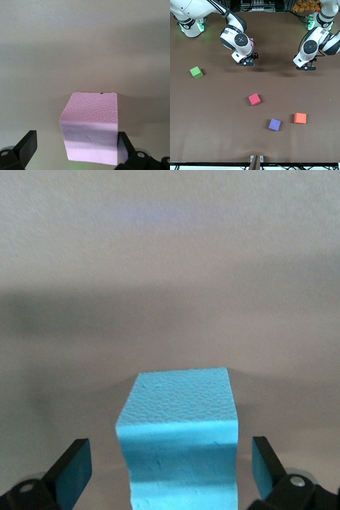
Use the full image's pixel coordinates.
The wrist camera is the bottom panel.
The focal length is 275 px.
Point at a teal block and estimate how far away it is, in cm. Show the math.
Pixel: (179, 442)
Edge pixels: (117, 438), (237, 438)
Size in the image = 237 - 117 = 120 px
Actual size: about 5.5 cm
Distance from the camera = focal length * actual size / size in the image = 275 * 5.5 / 120 = 12.6 cm
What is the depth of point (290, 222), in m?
0.150
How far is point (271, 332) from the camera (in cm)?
17.2
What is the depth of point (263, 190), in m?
0.145
